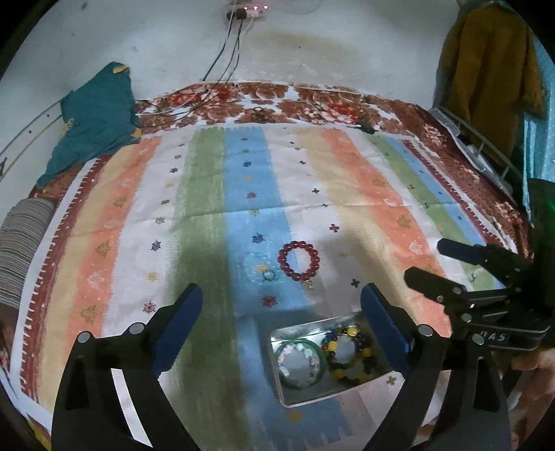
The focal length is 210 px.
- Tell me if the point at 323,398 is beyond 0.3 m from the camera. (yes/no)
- no
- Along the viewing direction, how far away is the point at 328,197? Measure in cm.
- The camera is 45.3 cm from the point at 328,197.
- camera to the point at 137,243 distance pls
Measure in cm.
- About 32.7 cm.
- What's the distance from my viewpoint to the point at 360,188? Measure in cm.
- The point at 360,188 sits about 49.0 cm away.
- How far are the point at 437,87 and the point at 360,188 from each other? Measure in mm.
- My estimate is 1151 mm.
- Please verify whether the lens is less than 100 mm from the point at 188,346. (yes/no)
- no
